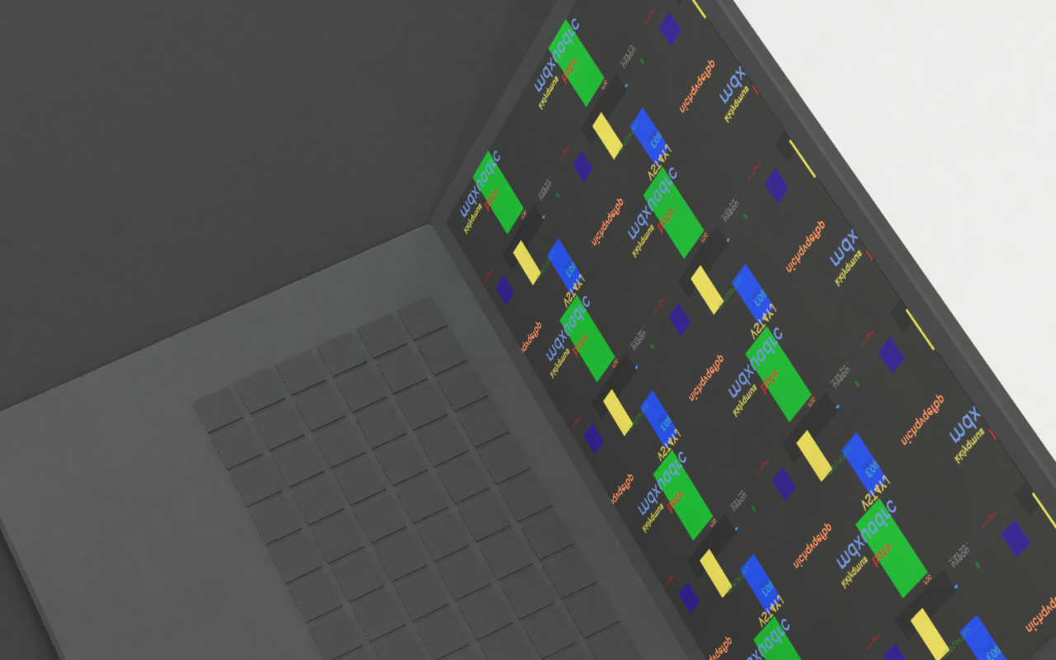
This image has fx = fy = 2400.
farther item, pixel (1030, 143) vs pixel (483, 529): pixel (1030, 143)
farther item, pixel (340, 237) vs pixel (731, 488): pixel (340, 237)
farther item, pixel (293, 393) vs pixel (850, 408): pixel (293, 393)
pixel (299, 502) distance from lens: 38.5 inches
